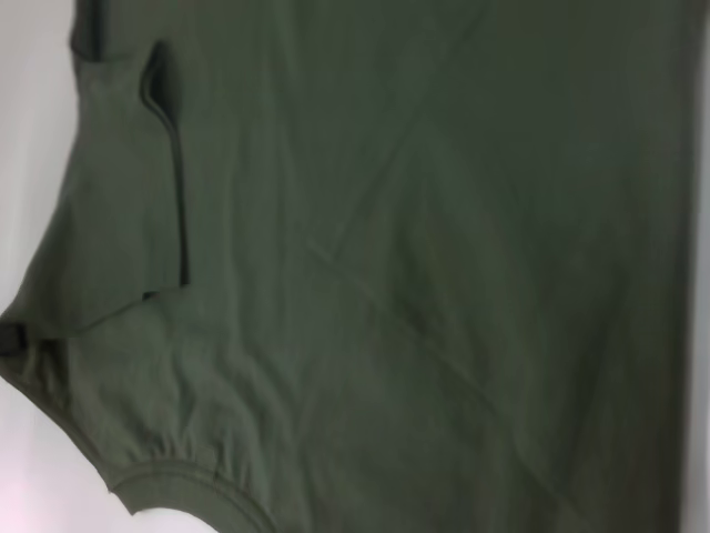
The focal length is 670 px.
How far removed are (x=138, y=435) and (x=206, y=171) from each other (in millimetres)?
171

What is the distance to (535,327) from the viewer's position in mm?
246

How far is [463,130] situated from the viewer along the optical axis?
27.9 cm

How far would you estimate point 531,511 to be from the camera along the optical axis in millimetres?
243

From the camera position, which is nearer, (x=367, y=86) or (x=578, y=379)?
(x=578, y=379)

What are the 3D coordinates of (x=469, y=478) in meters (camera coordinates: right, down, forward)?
(0.042, 0.081, 0.262)

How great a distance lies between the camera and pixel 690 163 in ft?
0.709

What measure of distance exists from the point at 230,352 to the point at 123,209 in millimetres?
157

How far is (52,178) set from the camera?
1.867 ft

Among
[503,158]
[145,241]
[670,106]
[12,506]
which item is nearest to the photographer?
[670,106]

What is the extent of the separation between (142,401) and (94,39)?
0.941ft

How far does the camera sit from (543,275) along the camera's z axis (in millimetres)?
246

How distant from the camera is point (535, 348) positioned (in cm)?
24.6

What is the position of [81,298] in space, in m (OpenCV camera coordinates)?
(-0.204, 0.022, 0.494)

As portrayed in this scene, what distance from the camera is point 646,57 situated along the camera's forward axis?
229 millimetres

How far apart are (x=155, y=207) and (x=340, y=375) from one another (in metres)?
0.197

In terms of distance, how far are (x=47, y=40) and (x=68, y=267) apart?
0.776 feet

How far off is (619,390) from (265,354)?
0.608 ft

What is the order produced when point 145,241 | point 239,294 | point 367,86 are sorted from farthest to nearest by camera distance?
point 145,241
point 239,294
point 367,86

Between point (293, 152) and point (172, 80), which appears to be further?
point (172, 80)

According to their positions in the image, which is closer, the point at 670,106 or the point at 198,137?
the point at 670,106

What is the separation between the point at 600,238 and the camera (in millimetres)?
232

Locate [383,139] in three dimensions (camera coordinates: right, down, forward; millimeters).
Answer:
(10, -60, 309)
